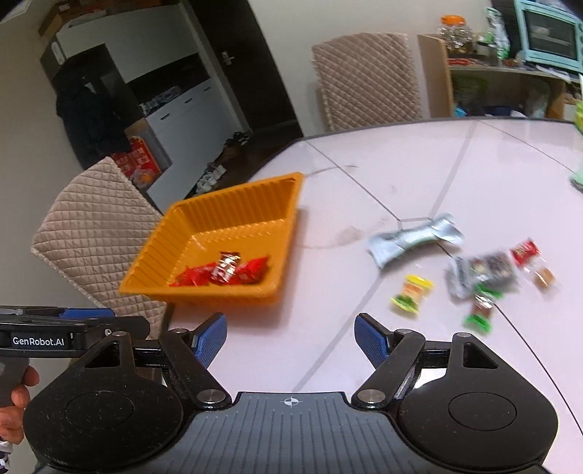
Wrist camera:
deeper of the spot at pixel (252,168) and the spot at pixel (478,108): the spot at pixel (252,168)
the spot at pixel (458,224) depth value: 31.6 centimetres
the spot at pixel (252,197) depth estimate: 43.3 centimetres
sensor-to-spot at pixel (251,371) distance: 28.1 centimetres
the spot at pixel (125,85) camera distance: 156.4 centimetres
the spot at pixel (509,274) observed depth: 21.9 centimetres
